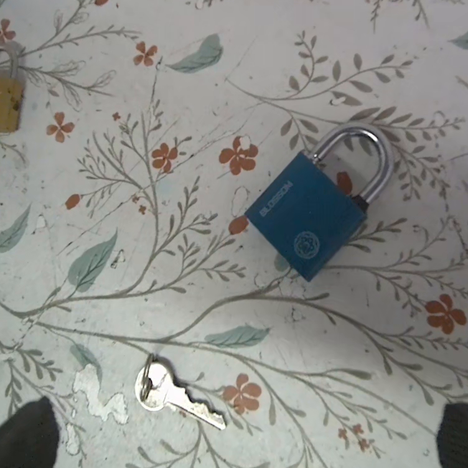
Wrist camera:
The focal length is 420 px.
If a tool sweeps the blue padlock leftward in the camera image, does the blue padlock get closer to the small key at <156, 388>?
Yes
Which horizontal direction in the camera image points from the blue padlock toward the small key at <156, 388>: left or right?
Left
